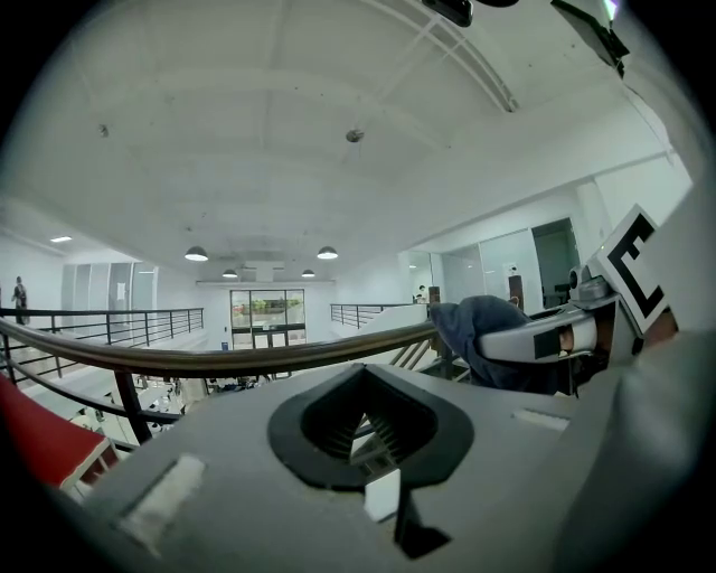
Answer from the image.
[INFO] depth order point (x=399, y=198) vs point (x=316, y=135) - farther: point (x=399, y=198)
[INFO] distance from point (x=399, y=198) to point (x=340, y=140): 1.67 m
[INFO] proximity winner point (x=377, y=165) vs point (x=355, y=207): point (x=377, y=165)
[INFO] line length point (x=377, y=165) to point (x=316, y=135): 1.26 m
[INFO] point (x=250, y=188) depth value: 2.98 m
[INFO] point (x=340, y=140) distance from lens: 2.26 m
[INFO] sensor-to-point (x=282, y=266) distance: 6.04 m
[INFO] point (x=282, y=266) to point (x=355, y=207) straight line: 3.64 m
